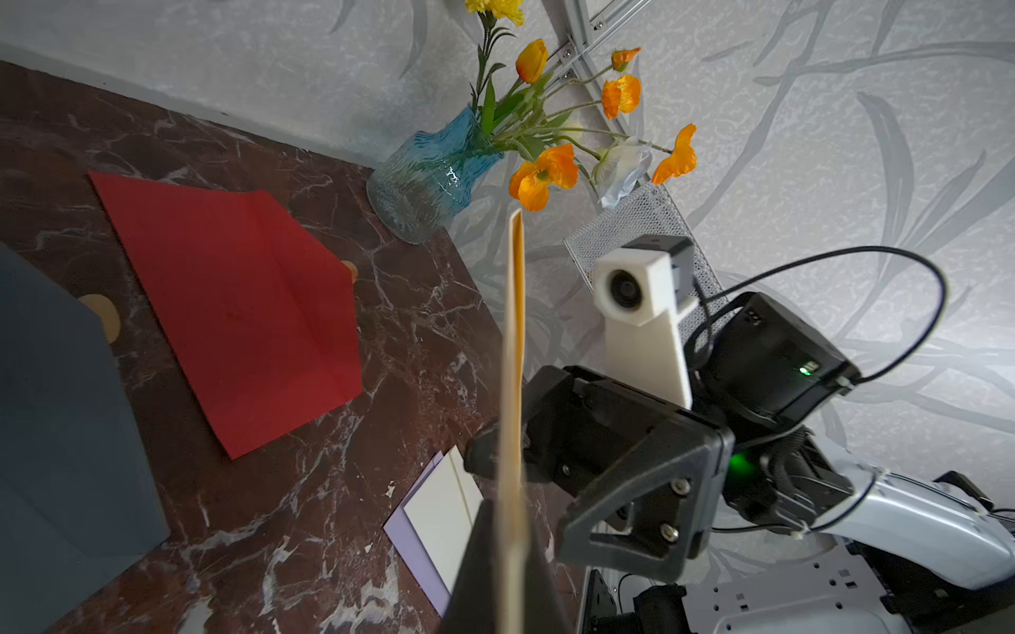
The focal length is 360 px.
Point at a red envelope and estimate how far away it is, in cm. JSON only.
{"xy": [246, 307], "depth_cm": 30.8}
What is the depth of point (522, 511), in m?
0.09
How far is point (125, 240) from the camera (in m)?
0.26
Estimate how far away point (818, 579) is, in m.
0.38
